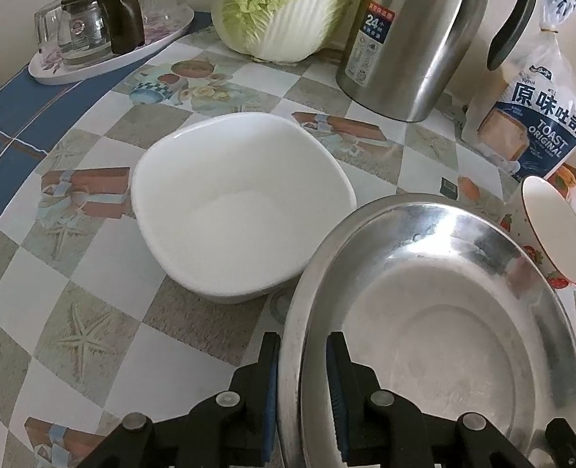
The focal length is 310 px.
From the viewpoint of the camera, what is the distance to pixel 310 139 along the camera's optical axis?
0.181 m

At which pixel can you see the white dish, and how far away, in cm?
(242, 205), 20.8 cm

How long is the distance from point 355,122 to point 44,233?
1.005ft

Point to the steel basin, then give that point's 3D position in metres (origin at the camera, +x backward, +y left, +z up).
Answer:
[440, 349], at (-0.155, -0.091, -0.067)

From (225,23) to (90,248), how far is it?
0.862 feet

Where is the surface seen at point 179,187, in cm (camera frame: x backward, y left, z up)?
(-18.0, 6.7, 3.0)

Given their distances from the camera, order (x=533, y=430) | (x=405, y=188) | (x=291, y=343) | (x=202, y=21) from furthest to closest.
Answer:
1. (x=202, y=21)
2. (x=405, y=188)
3. (x=533, y=430)
4. (x=291, y=343)

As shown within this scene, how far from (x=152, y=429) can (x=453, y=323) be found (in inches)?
6.81

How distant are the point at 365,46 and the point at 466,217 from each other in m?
0.212

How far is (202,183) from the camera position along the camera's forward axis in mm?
196

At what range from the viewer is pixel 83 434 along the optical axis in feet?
0.394

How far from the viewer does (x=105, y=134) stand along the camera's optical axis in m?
0.245

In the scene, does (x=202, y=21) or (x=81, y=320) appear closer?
(x=81, y=320)

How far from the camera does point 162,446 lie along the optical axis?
0.060 metres

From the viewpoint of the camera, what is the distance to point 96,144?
0.783ft

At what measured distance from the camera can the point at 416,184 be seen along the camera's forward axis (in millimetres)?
266

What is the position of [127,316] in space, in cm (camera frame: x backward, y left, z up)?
(-16.7, 10.1, -4.9)

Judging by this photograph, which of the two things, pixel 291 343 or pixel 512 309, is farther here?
pixel 512 309

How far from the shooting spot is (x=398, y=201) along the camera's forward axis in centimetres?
15.2
